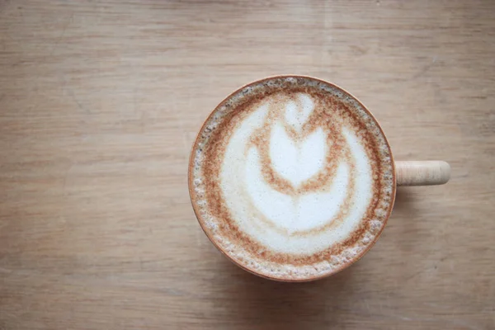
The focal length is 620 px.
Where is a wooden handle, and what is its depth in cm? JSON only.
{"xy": [422, 172], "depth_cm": 27.0}
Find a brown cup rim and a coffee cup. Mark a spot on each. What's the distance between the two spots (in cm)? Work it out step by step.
Brown cup rim: at (243, 266), depth ≈ 26.2 cm
Coffee cup: at (297, 179), depth ≈ 26.8 cm
Gap in the image plane ≈ 4.3 cm
Depth gap = 26.8 − 26.2 = 0.6 cm
Total distance = √(gap in the image plane² + depth gap²) = √(4.3² + 0.6²) = 4.3 cm
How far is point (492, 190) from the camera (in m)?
0.306
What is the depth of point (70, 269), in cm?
30.5
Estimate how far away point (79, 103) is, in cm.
30.7
